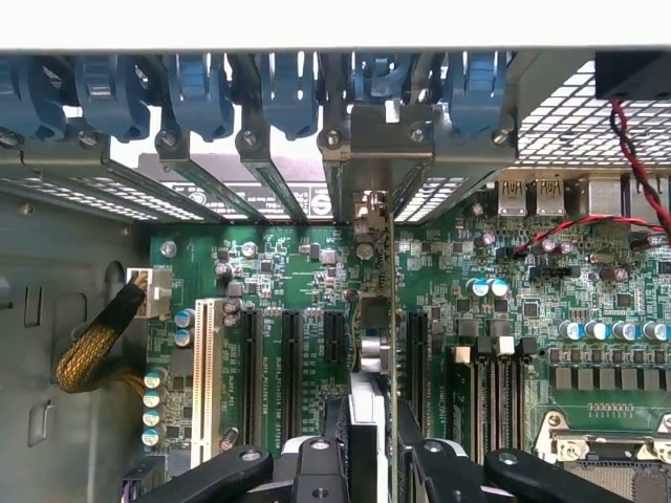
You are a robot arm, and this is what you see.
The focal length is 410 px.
Operator: Which has the larger distance to the camera, the green motherboard at <504, 325> or pixel <31, 393>?
A: pixel <31, 393>
B: the green motherboard at <504, 325>
Robot: B: the green motherboard at <504, 325>
Operator: What's the distance to pixel <191, 184> from the camera position?
A: 7.8 cm
B: 14.1 cm
C: 25.2 cm
D: 4.4 cm
Robot: B: 14.1 cm
Operator: How distant is pixel <31, 393> from the green motherboard at <504, 325>?
A: 33.6 cm
B: 20.2 cm
Robot: B: 20.2 cm
Operator: Say the depth of pixel <118, 312>.
A: 15.4 cm
B: 22.2 cm
Robot: A: 15.4 cm
Operator: Measure pixel <116, 175> to pixel <528, 281>, straight line.
A: 9.8 cm
B: 5.2 cm
C: 18.7 cm
Robot: C: 18.7 cm
Operator: Which one is farther, camera-wise: pixel <528, 281> or pixel <31, 184>?
A: pixel <31, 184>
B: pixel <528, 281>
Robot: B: pixel <528, 281>
Operator: Roughly how much farther back than pixel <116, 175> is pixel <52, 201>?
A: 3.1 cm
B: 1.6 cm
C: 6.1 cm
D: 0.8 cm
Robot: A: 3.1 cm
